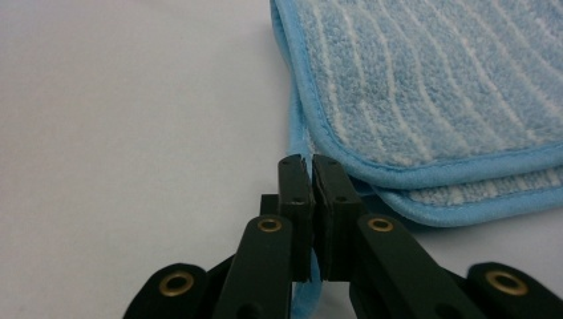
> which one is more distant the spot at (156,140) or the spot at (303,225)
the spot at (156,140)
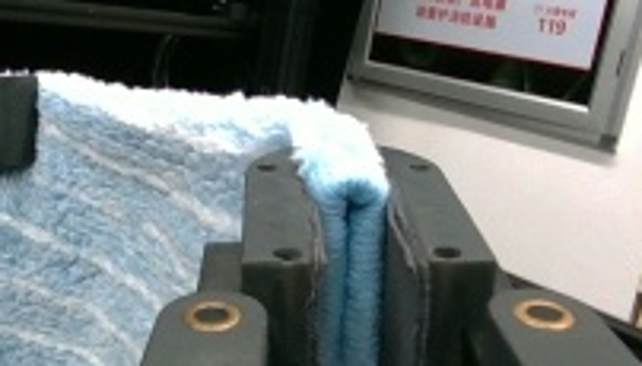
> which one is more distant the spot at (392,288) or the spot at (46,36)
the spot at (46,36)
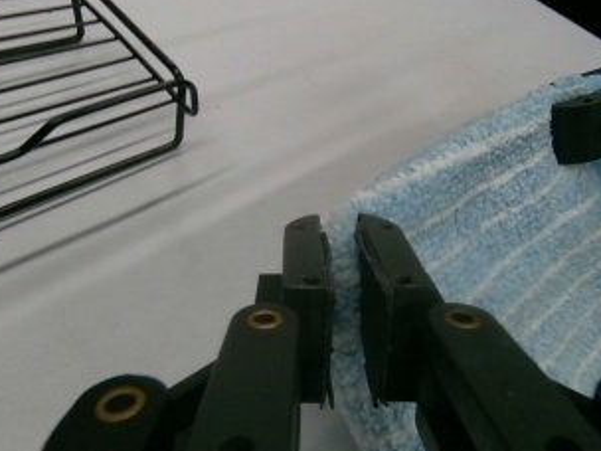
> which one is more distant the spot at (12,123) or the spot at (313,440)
the spot at (12,123)
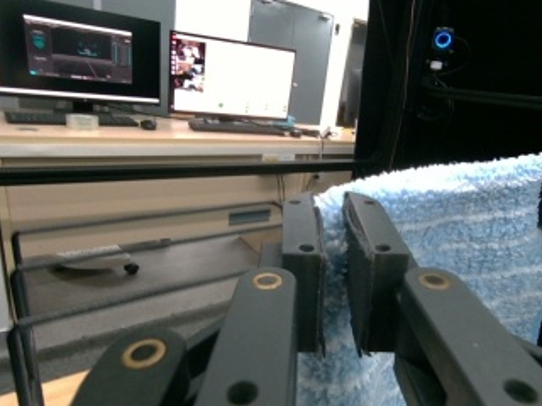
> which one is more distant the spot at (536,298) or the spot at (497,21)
the spot at (497,21)
